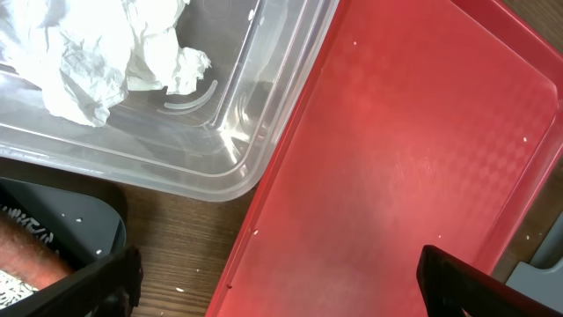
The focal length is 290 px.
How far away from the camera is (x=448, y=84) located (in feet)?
0.837

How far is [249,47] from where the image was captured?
0.639 feet

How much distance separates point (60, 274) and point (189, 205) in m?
0.095

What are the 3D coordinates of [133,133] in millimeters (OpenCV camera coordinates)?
(-97, -17, 185)

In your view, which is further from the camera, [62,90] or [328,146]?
[328,146]

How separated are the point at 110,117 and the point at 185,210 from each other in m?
0.085

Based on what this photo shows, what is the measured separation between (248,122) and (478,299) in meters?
0.170

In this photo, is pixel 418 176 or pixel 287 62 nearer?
pixel 287 62

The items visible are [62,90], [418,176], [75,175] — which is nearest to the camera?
[62,90]

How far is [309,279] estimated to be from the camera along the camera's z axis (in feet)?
0.882

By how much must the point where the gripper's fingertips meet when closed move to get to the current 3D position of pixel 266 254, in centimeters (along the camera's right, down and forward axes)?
(-1.3, 4.8, 15.2)

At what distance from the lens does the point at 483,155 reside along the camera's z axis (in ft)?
0.953

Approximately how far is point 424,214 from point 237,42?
0.241m

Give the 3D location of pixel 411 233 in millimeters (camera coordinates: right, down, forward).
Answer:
(132, 76, 291)

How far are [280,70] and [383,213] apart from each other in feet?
0.675

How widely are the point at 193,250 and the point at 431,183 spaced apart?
23.0 centimetres

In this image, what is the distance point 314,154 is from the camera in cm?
23.5

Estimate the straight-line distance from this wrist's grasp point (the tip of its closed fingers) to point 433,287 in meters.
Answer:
0.048

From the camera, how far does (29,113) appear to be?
125 mm

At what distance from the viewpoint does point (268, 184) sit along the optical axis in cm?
23.1

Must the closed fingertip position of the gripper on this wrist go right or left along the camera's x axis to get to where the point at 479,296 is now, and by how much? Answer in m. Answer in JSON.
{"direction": "right", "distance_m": 0.048}

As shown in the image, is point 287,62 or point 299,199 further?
point 299,199

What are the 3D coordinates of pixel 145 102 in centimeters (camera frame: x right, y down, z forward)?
(-8.9, -3.7, 18.5)

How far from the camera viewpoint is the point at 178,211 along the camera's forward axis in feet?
0.717

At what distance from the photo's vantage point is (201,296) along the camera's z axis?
0.799 feet

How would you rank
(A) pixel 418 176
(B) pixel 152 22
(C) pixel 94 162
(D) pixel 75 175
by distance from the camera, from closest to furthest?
(C) pixel 94 162
(B) pixel 152 22
(D) pixel 75 175
(A) pixel 418 176

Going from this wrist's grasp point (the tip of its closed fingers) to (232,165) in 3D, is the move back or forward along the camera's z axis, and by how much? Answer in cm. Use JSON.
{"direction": "forward", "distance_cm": 2.2}
